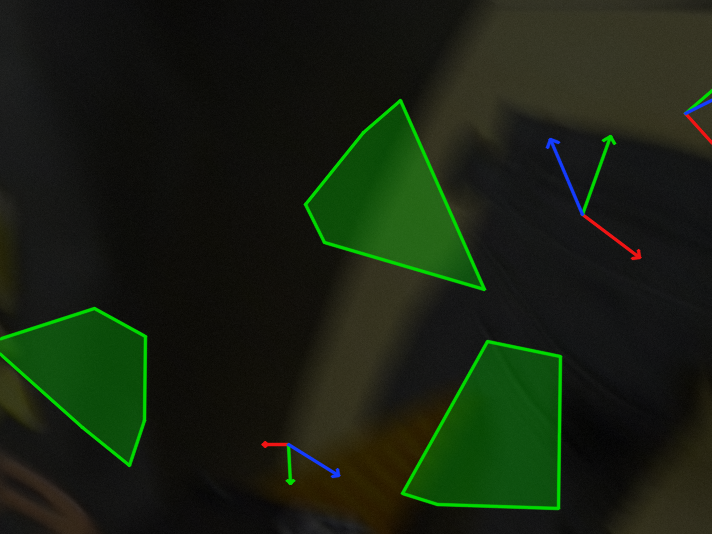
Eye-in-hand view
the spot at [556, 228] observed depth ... 21.5 cm
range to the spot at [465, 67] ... 42.3 cm
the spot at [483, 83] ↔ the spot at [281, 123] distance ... 18.8 cm
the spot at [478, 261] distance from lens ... 27.6 cm
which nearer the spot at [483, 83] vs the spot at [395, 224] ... The spot at [483, 83]
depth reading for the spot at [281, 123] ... 46.2 cm
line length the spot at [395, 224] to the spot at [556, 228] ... 23.8 cm
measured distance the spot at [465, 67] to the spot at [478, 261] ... 24.1 cm
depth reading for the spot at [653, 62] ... 20.0 cm
